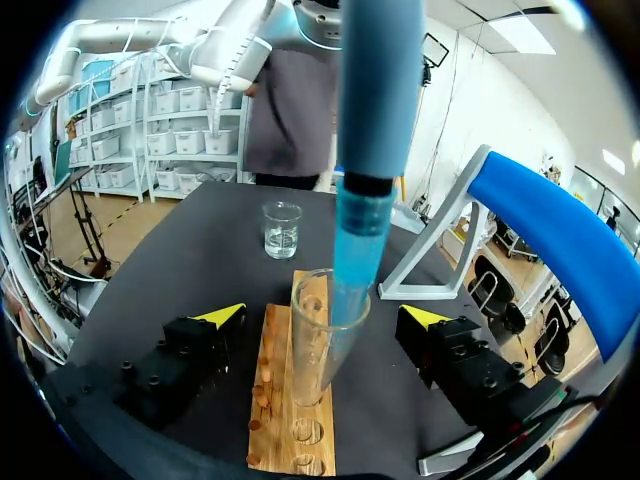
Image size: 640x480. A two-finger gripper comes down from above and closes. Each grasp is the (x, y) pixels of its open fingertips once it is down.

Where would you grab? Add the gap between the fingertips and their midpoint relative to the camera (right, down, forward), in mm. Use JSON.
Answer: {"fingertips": [[255, 224], [305, 227]], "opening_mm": 87, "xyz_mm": [-74, -14, 358]}

